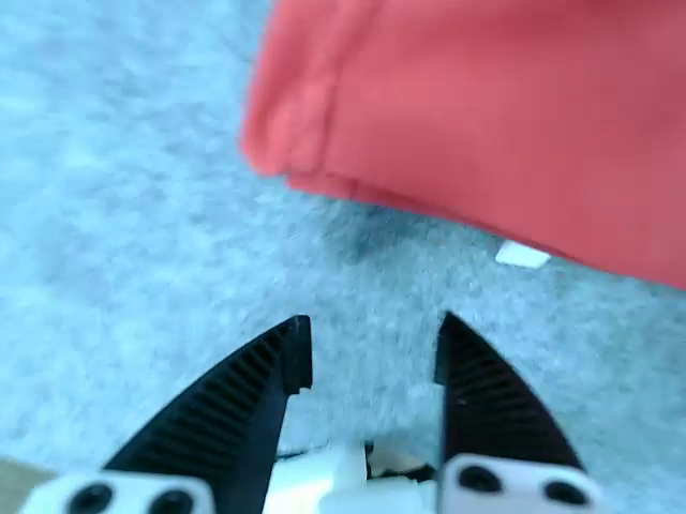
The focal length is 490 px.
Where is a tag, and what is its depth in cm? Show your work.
Location: (522, 254)
Endpoints: (498, 250), (547, 260)
Size in the image = √((547 - 498)² + (260 - 250)²) = 50 px
Real size ≈ 1.7 cm
Distance = focal length × real size / size in the image = 490 × 1.7 / 50 = 16.7 cm
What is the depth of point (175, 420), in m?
0.091
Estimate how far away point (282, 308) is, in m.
0.171
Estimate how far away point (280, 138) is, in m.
0.133
